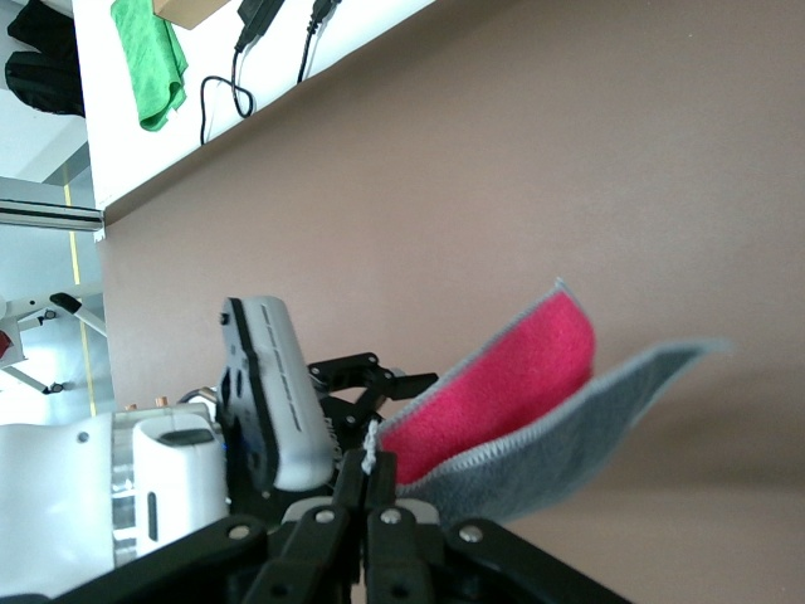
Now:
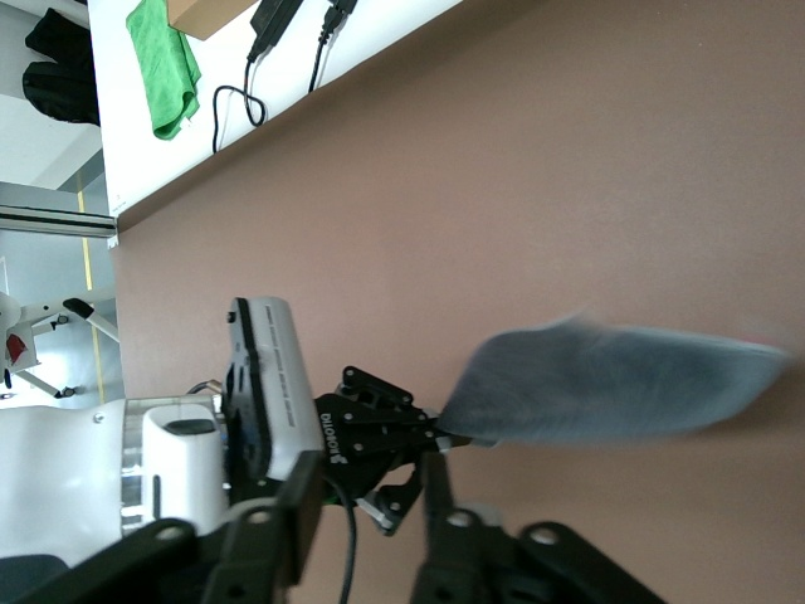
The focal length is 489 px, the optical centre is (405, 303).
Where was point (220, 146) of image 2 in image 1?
[208, 138]
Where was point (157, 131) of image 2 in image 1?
[144, 122]
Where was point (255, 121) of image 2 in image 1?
[244, 112]
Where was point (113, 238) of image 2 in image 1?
[100, 231]
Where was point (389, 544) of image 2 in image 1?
hidden
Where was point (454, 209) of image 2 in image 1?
[444, 201]
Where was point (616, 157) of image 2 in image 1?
[607, 149]
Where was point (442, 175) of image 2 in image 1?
[432, 167]
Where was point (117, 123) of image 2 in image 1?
[103, 115]
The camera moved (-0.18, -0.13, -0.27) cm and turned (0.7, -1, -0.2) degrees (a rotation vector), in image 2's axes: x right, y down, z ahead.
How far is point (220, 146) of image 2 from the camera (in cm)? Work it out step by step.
Match in image 1: (208, 138)
Lens distortion: small
Without the rotation = (208, 138) rotated by (-0.7, 1, 0.2) degrees = (219, 145)
Disparity in x = 219 - 220 = -1 px, too small to triangulate
Estimated depth: about 87.7 cm
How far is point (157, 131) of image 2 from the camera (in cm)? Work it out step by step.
Match in image 1: (144, 122)
Lens distortion: small
Without the rotation = (144, 122) rotated by (-0.7, 1, 0.2) degrees = (157, 129)
Disparity in y = 129 - 131 = -2 px, too small to triangulate
Estimated depth: about 99.7 cm
